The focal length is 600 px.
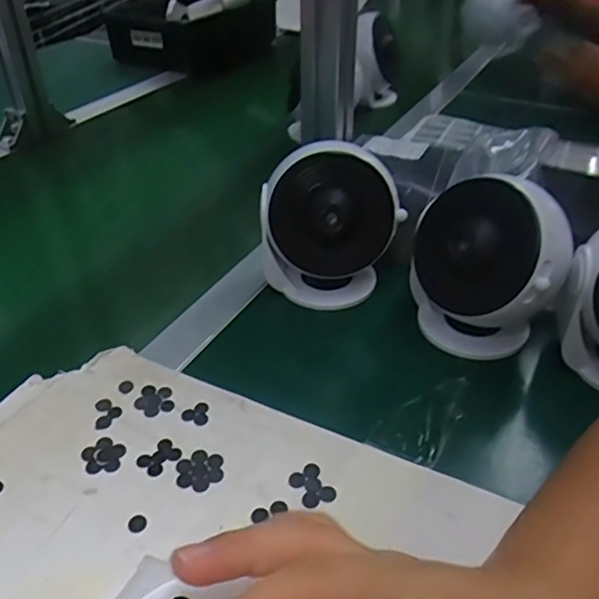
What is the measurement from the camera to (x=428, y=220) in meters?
0.442

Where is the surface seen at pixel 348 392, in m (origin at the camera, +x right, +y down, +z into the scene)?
(0.041, 0.078, 0.498)

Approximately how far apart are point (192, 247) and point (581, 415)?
156.9cm

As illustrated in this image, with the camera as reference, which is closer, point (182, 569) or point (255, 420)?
point (182, 569)

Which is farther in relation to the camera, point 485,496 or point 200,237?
point 200,237

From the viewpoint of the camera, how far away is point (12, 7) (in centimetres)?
72.7

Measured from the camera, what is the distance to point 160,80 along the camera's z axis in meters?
1.001

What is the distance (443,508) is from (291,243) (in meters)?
0.222

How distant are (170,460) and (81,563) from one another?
0.077m

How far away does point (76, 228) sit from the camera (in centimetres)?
91.7

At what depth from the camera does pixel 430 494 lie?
352mm

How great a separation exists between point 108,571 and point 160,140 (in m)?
1.457

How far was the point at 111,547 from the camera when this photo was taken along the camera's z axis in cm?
32.8

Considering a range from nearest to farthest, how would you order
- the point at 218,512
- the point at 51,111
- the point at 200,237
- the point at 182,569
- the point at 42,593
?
1. the point at 182,569
2. the point at 42,593
3. the point at 218,512
4. the point at 51,111
5. the point at 200,237

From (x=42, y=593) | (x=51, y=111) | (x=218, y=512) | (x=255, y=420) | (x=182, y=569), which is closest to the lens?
(x=182, y=569)

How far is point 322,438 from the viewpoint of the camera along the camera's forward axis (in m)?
0.386

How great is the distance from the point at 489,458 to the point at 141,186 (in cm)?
155.2

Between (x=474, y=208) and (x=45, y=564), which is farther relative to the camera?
(x=474, y=208)

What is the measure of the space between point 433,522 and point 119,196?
5.339ft

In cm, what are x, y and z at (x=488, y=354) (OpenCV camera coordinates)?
(14.2, 4.1, 44.9)

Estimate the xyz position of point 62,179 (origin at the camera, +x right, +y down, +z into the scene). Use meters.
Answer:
(-0.350, -0.176, 0.878)

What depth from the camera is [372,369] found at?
0.501 meters

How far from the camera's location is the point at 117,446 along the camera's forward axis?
38.4 cm
